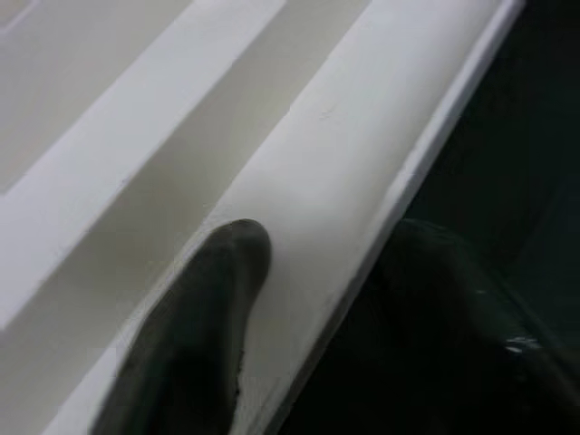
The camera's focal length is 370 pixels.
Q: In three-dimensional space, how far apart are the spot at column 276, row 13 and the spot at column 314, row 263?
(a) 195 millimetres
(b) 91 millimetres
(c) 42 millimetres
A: (b) 91 millimetres
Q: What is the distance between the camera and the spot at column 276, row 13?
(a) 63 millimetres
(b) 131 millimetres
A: (b) 131 millimetres
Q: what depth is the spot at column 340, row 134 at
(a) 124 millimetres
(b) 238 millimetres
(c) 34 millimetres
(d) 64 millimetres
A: (a) 124 millimetres
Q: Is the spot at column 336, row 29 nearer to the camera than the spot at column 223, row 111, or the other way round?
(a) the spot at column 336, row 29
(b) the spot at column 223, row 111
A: (b) the spot at column 223, row 111
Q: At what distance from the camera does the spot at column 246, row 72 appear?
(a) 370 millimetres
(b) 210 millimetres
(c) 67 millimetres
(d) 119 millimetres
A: (d) 119 millimetres
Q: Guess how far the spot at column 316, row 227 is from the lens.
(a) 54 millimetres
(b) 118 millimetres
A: (b) 118 millimetres
